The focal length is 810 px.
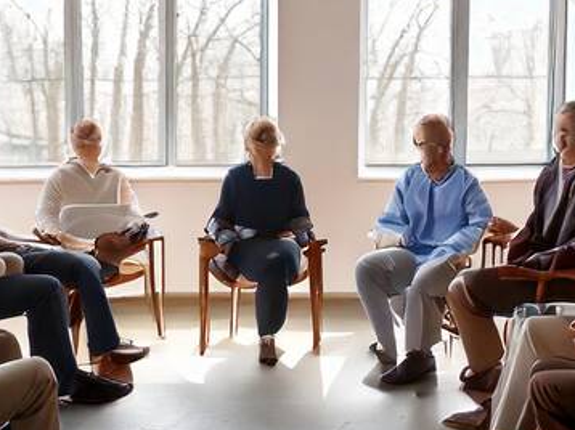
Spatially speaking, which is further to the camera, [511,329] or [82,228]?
[82,228]

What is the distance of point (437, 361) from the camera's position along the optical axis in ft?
14.3

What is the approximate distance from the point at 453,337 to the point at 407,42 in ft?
8.20

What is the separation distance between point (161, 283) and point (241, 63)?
1.98 m

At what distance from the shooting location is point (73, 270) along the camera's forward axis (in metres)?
3.88

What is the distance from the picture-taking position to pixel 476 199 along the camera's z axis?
410 cm

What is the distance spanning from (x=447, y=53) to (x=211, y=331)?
287cm

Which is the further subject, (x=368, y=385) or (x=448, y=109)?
(x=448, y=109)

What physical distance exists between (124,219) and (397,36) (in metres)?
2.78

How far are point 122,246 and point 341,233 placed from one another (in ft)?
6.27

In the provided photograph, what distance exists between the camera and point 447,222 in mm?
4188

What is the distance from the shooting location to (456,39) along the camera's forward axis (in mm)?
6174

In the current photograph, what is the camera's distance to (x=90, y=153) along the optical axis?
4.59 meters

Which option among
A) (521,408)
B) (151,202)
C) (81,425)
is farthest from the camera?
(151,202)

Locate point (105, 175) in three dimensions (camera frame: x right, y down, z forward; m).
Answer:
(-1.06, -0.23, 4.63)

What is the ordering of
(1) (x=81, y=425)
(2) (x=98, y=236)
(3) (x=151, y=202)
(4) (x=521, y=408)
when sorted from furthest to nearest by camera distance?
(3) (x=151, y=202) → (2) (x=98, y=236) → (1) (x=81, y=425) → (4) (x=521, y=408)

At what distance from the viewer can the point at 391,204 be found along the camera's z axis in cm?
441

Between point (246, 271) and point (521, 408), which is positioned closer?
point (521, 408)

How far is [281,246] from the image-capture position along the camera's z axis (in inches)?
172

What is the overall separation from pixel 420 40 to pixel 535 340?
3832mm

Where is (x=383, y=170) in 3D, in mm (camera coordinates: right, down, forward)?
(719, -343, 6208)

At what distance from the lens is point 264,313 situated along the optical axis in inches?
170

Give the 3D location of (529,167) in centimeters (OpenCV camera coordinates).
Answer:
(185, -38, 635)
